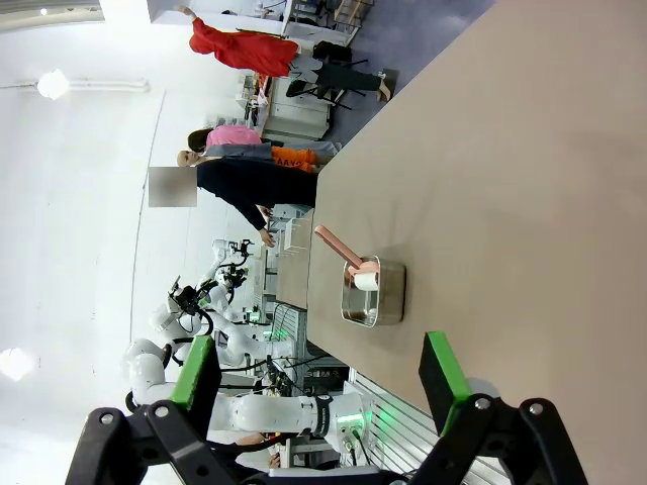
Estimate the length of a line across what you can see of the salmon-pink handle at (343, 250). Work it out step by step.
Actual size ≈ 10.7 cm
Edge pixels: (316, 227), (359, 265)
Size in pixels = √((359 − 316)² + (265 − 227)²) = 57 px
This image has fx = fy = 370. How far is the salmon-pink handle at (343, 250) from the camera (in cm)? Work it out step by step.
Depth = focal length × actual size ÷ size in pixels = 370 × 10.7 ÷ 57 = 69.5 cm
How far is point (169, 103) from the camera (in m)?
4.910
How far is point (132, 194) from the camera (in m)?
4.616
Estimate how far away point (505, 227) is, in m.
0.405
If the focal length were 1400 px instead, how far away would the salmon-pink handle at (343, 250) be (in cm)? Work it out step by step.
Depth = focal length × actual size ÷ size in pixels = 1400 × 10.7 ÷ 57 = 262.8 cm
